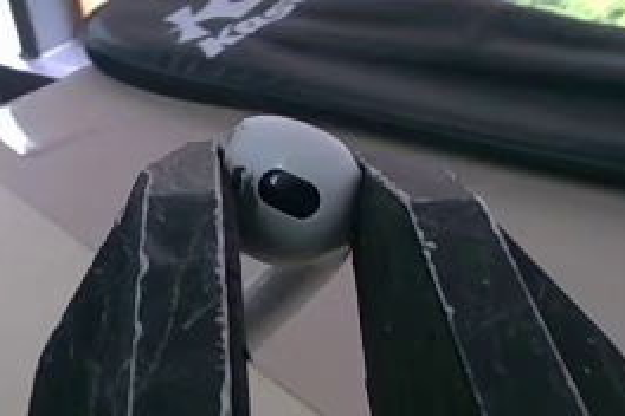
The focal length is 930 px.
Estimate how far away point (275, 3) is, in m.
0.719
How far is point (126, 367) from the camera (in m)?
0.062
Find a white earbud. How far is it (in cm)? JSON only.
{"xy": [297, 176], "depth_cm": 9.7}
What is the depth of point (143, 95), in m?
0.694
